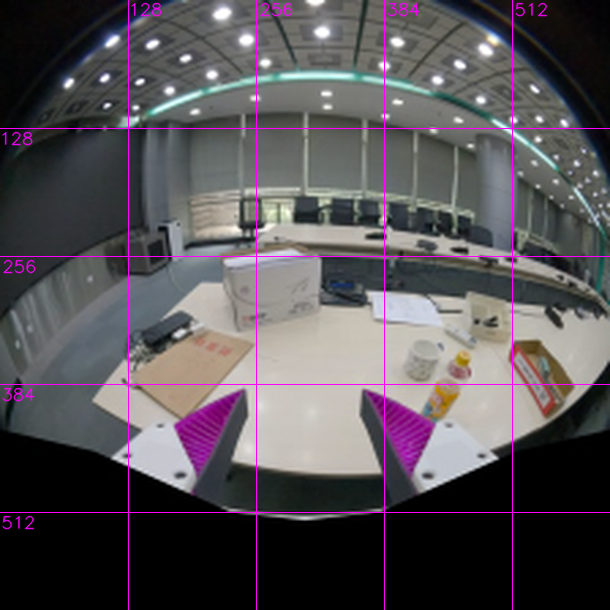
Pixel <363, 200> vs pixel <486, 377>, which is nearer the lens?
Between pixel <363, 200> and pixel <486, 377>, the one closer to the camera is pixel <486, 377>.
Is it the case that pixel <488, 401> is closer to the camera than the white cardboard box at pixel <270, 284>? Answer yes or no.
yes
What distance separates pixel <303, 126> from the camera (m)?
Relative to the camera, pixel <303, 126> sits at a depth of 4.18 m.
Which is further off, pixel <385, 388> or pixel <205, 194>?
Comparing how far pixel <385, 388> and pixel <205, 194> are from the camera, the farther is pixel <205, 194>.
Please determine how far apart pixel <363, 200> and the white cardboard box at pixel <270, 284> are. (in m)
The straight-line distance between pixel <363, 200> and the white cardboard box at pixel <270, 284> is 4.95 m.
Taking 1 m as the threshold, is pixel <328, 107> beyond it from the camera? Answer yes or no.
yes
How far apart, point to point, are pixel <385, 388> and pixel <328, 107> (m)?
Pixel <385, 388> and pixel <328, 107> are 5.07 m apart.
